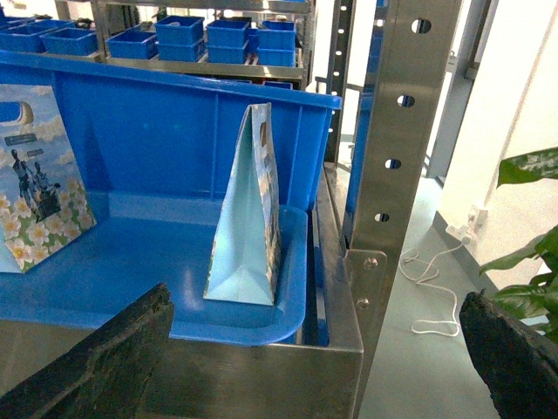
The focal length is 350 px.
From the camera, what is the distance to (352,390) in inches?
8.96

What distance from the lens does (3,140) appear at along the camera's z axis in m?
0.298

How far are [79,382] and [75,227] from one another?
1.180 ft

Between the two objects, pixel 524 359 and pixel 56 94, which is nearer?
pixel 524 359

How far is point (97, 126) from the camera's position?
0.403 metres

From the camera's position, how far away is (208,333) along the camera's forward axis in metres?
0.206

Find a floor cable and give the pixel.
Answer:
(452, 296)

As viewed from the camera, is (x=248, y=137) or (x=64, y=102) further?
(x=64, y=102)

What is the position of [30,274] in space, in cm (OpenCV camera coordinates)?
(-23.0, 5.0, 31.2)

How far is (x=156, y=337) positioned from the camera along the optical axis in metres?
0.088

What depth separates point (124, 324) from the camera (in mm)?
78

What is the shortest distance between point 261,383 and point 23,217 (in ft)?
0.845

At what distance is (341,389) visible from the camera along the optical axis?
0.722 ft

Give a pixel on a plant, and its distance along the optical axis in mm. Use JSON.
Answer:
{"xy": [528, 167], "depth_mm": 838}

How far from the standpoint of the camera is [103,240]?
379 millimetres

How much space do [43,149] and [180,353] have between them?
262mm

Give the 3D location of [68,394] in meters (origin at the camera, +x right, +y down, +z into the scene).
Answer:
(-0.039, 0.031, 0.062)

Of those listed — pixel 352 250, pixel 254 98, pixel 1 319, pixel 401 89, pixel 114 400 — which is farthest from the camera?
pixel 254 98

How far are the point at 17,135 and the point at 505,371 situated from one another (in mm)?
387
